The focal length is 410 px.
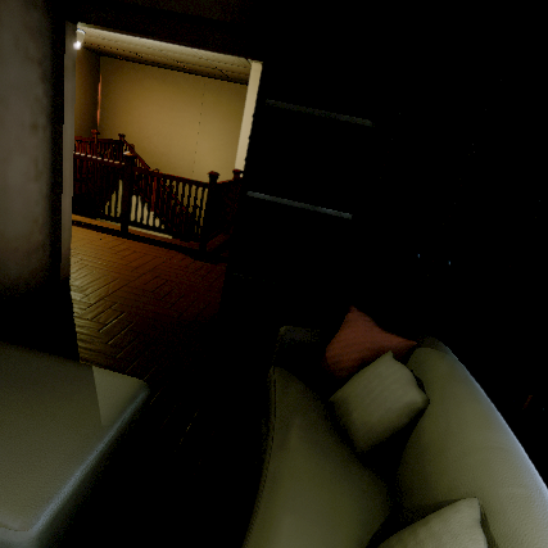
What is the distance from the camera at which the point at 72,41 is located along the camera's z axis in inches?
129

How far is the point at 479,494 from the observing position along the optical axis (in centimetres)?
110

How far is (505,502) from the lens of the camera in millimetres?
1033

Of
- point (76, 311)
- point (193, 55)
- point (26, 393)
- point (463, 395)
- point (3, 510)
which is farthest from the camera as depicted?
point (193, 55)

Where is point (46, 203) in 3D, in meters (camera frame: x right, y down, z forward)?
(-1.92, -0.58, 3.44)

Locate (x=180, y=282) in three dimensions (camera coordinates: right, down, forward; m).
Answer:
(-1.04, 0.12, 4.47)

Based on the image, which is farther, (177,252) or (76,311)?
(177,252)

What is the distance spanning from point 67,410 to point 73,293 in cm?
223

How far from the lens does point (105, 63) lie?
11.3 m

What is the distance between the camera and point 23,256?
3274 mm

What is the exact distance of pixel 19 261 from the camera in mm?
3240

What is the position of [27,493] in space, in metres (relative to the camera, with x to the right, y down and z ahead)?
(-0.81, 0.72, 1.25)

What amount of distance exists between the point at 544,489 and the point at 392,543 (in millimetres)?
431

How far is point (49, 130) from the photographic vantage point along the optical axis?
3.30 m

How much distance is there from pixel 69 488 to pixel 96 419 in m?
0.34

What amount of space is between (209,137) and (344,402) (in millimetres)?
10654

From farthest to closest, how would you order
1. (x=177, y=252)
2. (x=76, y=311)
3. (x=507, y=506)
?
(x=177, y=252), (x=76, y=311), (x=507, y=506)

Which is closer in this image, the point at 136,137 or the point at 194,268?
the point at 194,268

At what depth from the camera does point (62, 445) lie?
1.47 metres

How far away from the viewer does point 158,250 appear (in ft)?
17.8

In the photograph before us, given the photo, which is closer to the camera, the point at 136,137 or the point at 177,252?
the point at 177,252

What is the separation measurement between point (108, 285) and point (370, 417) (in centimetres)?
312

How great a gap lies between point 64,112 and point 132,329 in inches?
71.3
